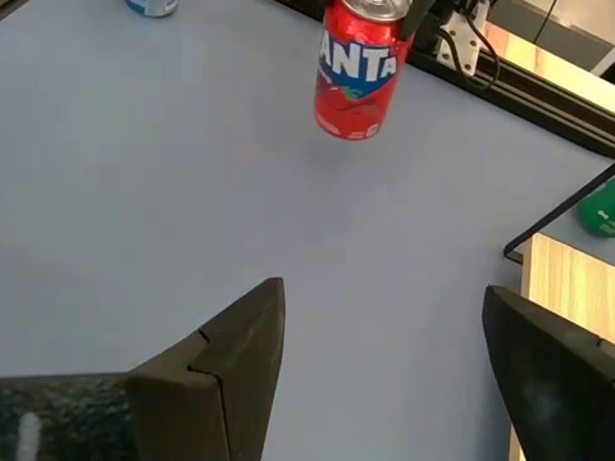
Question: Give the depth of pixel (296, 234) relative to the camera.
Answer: 36.5 cm.

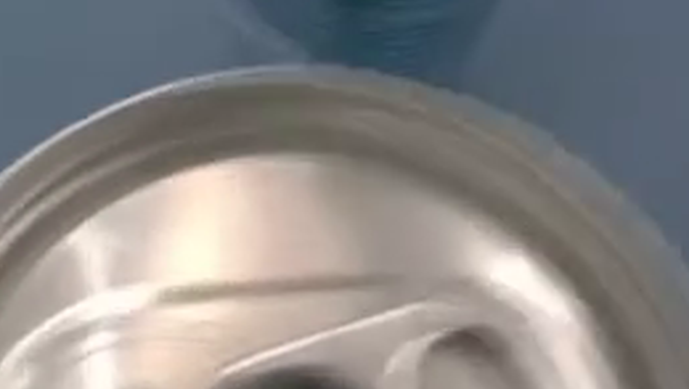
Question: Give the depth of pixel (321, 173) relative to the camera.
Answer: 8.3 cm.

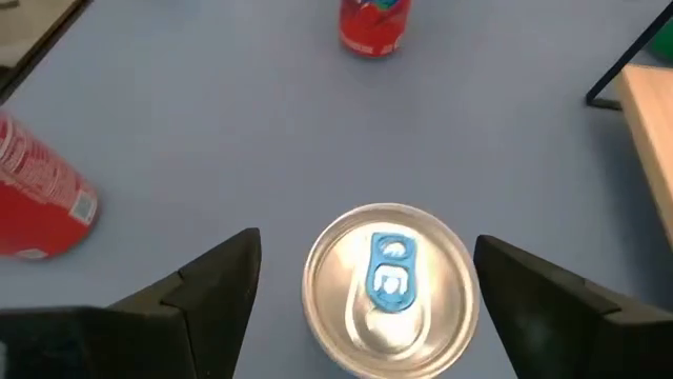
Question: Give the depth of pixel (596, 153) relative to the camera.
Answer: 30.3 cm.

